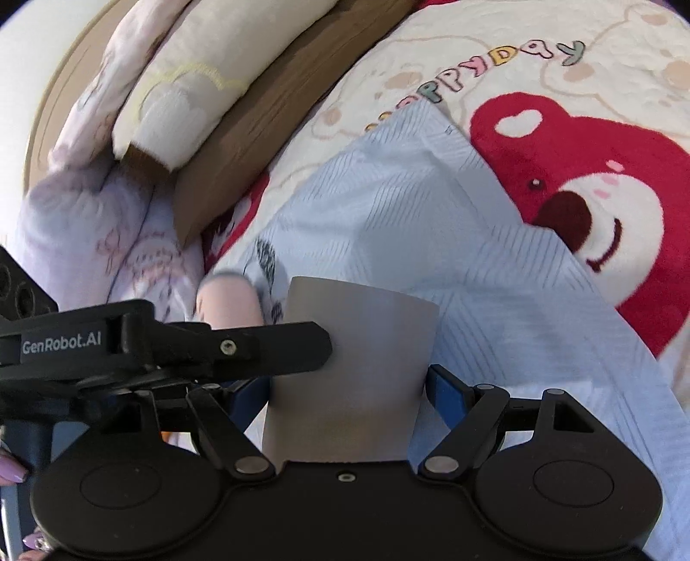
### Give the depth of pixel (306,270) relative to the camera. Give it in centimetres. Round it. Answer in JSON.
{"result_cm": 29}

### Say how much deeper pixel (293,207) sits than pixel (146,362). Give it in centimetres. Round it. Answer in JSON.
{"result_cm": 25}

### Of pixel (74,282) and pixel (150,360), which one is farther from the camera? Answer in JSON.
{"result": "pixel (74,282)"}

### Which one is more distant from the lens: pixel (278,298) or pixel (559,244)? Answer in JSON.
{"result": "pixel (278,298)"}

### Between pixel (146,362) and pixel (74,282), how far is it? Give it in centimetres. Round it. Answer in JSON.
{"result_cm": 44}

